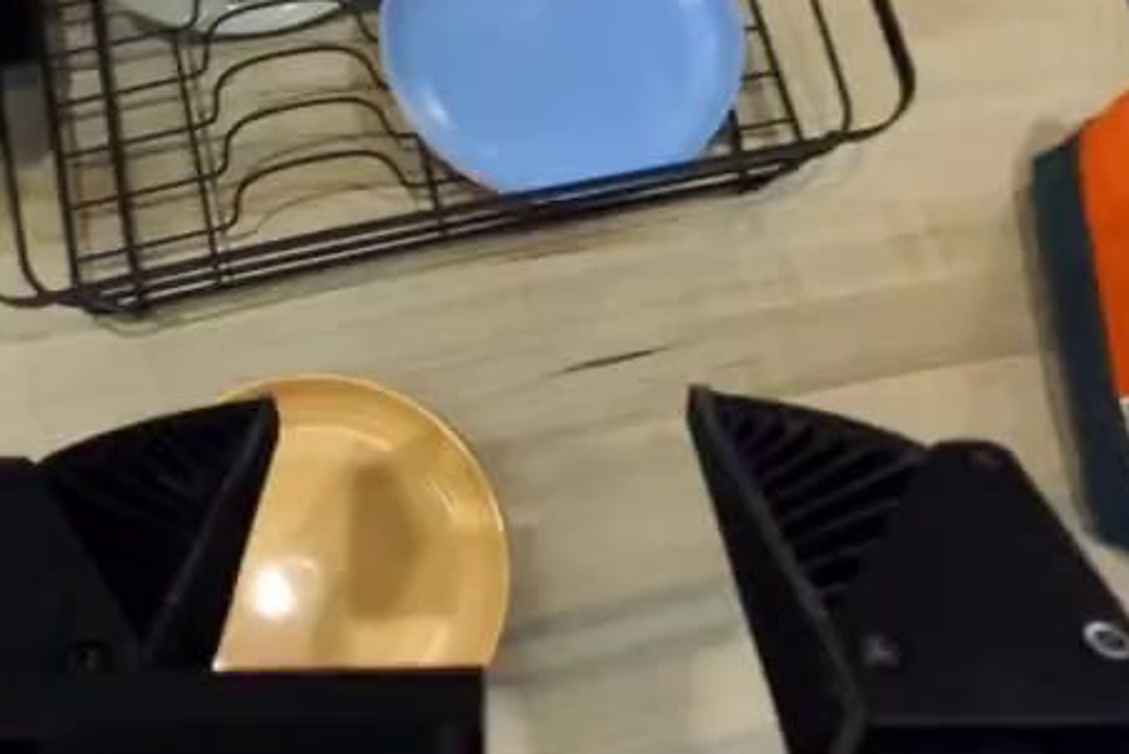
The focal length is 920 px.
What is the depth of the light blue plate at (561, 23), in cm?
45.4
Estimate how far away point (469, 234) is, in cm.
46.0
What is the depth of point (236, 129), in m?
0.44
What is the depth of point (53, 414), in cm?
43.1
